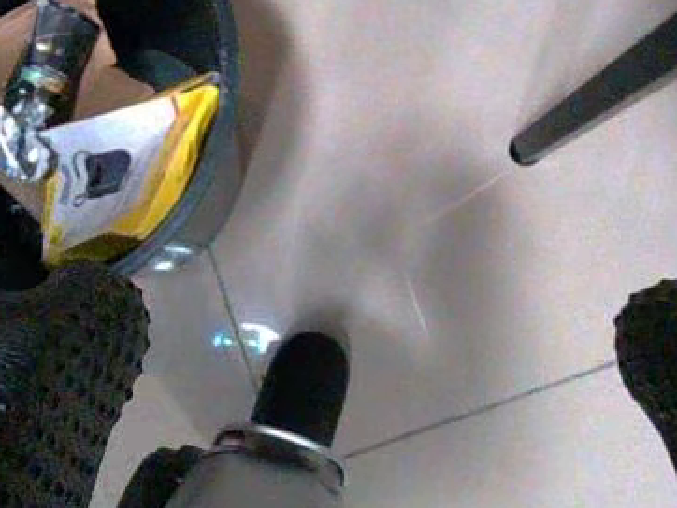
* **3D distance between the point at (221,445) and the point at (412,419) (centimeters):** 34.3
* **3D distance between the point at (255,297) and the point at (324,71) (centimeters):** 19.3
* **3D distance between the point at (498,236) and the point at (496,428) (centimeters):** 15.5
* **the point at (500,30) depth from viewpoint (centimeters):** 60.6
